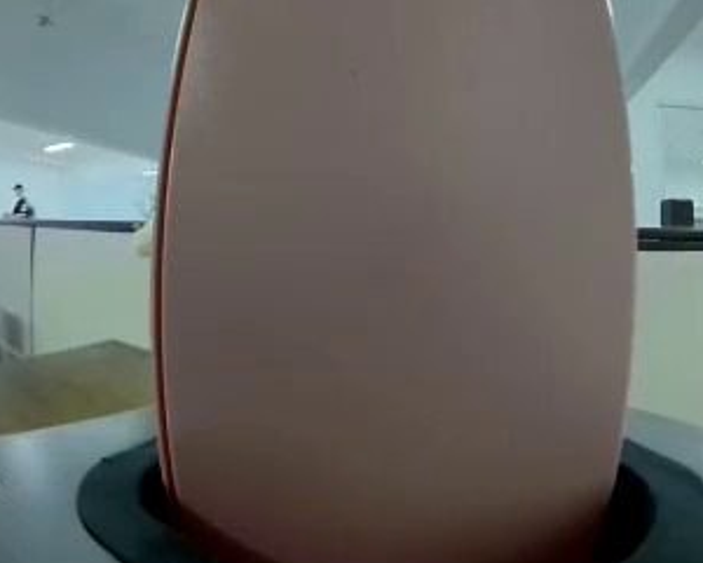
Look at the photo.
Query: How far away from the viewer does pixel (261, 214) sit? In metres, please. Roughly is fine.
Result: Approximately 0.06m.
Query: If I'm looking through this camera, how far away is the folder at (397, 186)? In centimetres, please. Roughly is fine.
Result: The depth is 6cm.
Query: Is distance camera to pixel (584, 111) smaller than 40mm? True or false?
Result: False
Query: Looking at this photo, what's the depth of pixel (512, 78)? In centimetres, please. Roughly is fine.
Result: Close to 5cm.
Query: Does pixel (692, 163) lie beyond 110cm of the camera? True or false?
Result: True
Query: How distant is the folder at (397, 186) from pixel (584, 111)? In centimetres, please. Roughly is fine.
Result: Somewhere around 4cm.
